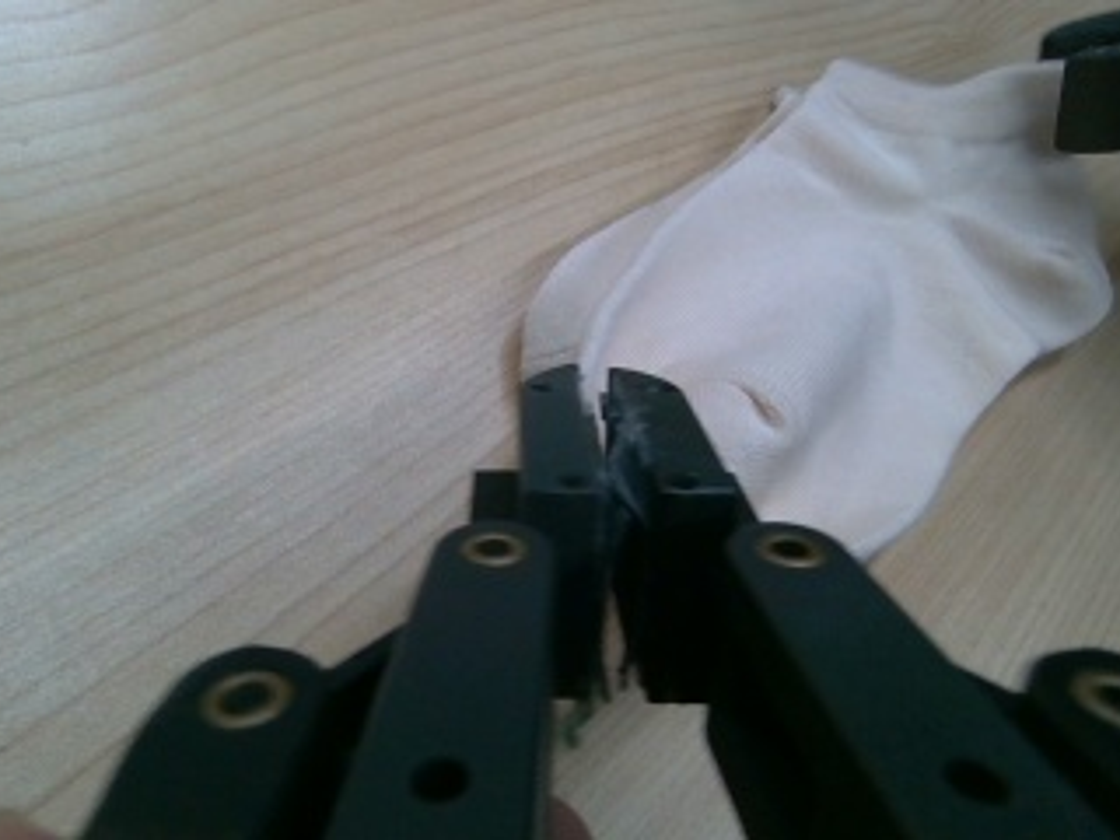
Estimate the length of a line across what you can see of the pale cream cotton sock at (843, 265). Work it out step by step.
Actual size ≈ 8.3 cm
Endpoints: (733, 163), (989, 401)
Size in the image = sqrt((989 - 733)^2 + (401 - 163)^2) = 350 px
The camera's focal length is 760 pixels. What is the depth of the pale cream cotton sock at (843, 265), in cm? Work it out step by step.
Distance = focal length * actual size / size in the image = 760 * 8.3 / 350 = 18.0 cm
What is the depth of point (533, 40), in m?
0.19
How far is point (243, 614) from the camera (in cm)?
10.5
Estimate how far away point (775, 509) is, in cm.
13.3
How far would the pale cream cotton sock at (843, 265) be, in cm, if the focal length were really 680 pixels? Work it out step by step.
Distance = focal length * actual size / size in the image = 680 * 8.3 / 350 = 16.1 cm
